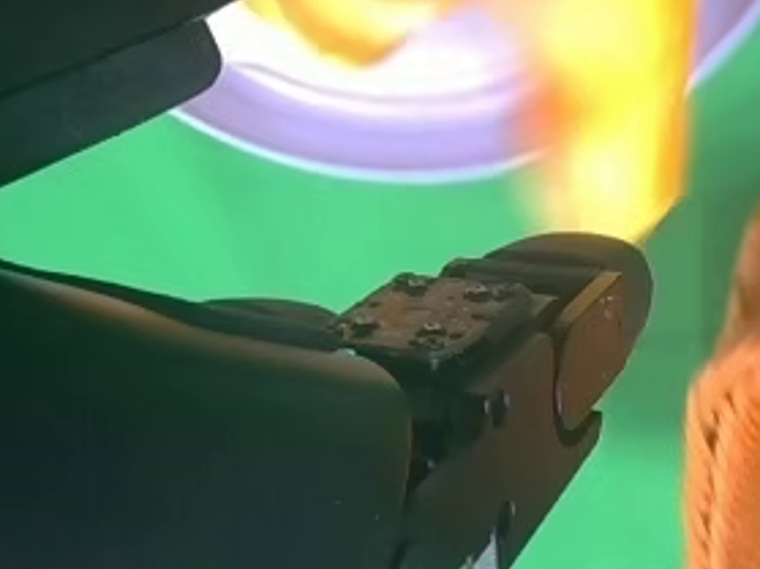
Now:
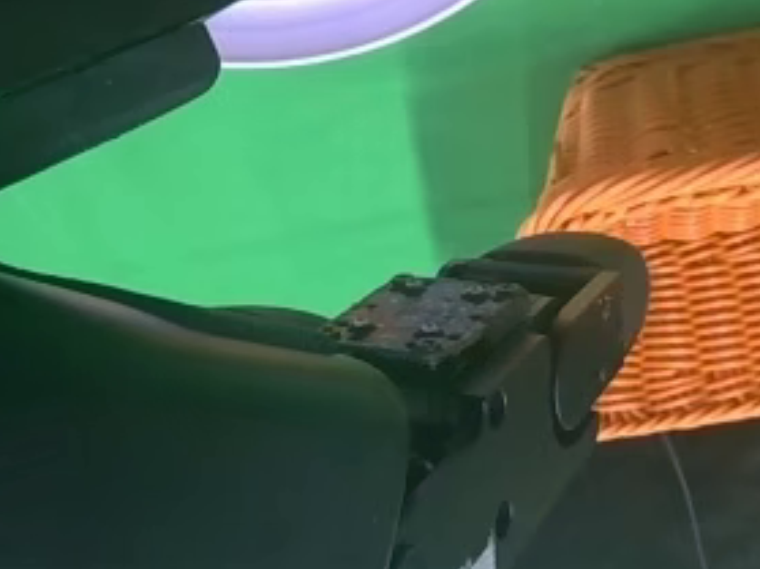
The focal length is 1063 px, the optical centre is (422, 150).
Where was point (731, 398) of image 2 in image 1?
out of view
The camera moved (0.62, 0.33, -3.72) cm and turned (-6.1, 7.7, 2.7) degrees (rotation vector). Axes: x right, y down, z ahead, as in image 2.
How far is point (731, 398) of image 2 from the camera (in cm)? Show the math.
Same point in image 1: out of view, so can't triangulate
Depth by eye: about 45.9 cm
